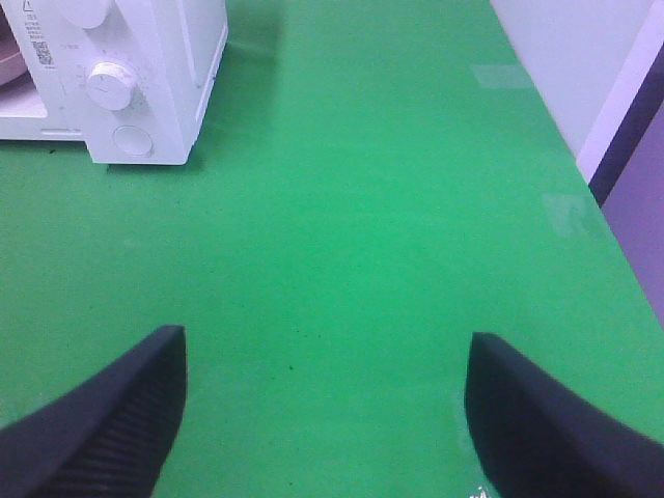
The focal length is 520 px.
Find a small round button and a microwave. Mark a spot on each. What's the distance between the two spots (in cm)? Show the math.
Small round button: pixel (86, 15), depth ≈ 38.9 cm
Microwave: pixel (111, 75), depth ≈ 42.6 cm
Gap in the image plane ≈ 3.4 cm
Depth gap = 42.6 − 38.9 = 3.7 cm
Total distance = √(gap in the image plane² + depth gap²) = √(3.4² + 3.7²) = 5.0 cm
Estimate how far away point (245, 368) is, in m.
0.396
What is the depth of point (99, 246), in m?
0.467
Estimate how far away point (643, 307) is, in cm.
44.4
